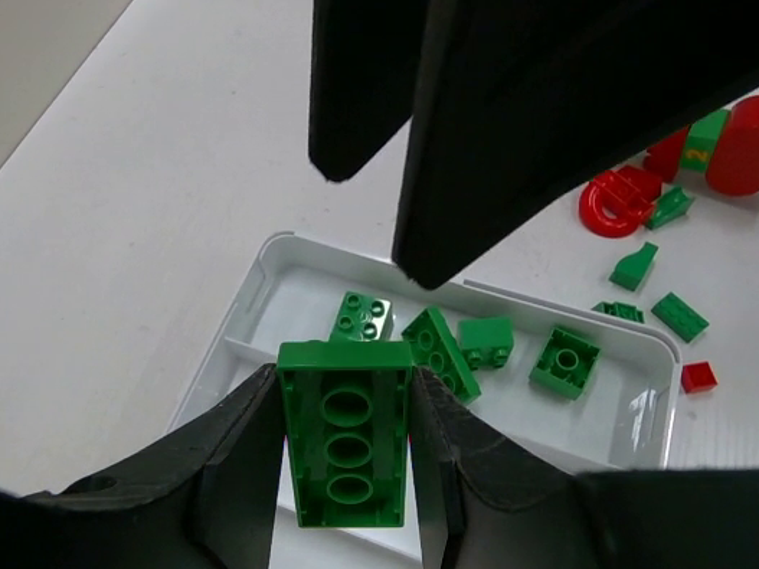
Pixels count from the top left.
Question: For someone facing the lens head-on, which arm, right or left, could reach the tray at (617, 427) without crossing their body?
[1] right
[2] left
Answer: [2] left

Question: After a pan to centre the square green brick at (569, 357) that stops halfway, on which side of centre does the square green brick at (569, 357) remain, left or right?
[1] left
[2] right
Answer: [2] right

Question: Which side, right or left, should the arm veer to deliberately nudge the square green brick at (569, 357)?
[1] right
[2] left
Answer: [1] right

